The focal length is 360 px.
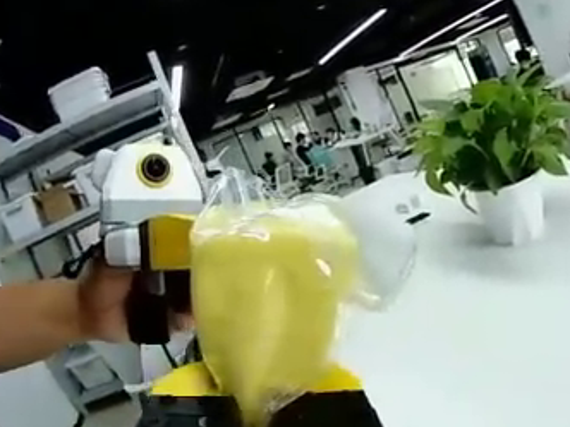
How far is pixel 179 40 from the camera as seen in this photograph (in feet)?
11.92

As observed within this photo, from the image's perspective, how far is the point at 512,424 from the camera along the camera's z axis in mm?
279

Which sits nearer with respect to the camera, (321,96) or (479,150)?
(479,150)

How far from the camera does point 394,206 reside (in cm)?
125.3

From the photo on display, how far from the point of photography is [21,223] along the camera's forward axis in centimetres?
179.7

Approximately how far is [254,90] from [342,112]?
1.53 metres

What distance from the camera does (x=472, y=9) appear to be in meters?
4.64

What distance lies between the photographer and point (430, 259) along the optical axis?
0.76 metres

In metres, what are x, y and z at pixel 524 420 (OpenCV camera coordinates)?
(0.258, 0.222, 0.273)

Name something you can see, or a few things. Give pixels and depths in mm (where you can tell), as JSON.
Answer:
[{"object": "wide white table", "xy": [565, 359]}, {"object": "potted plant", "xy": [497, 144], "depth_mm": 520}, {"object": "clear plastic bag", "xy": [270, 290]}]

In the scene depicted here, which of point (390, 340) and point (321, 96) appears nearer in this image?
point (390, 340)

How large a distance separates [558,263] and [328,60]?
5.99 m

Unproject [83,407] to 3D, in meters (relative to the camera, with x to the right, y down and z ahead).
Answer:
(-1.363, 1.376, 1.961)

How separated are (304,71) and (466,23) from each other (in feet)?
9.72

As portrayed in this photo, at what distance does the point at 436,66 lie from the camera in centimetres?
524.5

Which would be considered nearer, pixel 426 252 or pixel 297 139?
pixel 426 252

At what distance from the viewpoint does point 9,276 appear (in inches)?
73.46

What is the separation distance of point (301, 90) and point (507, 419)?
20.119 feet
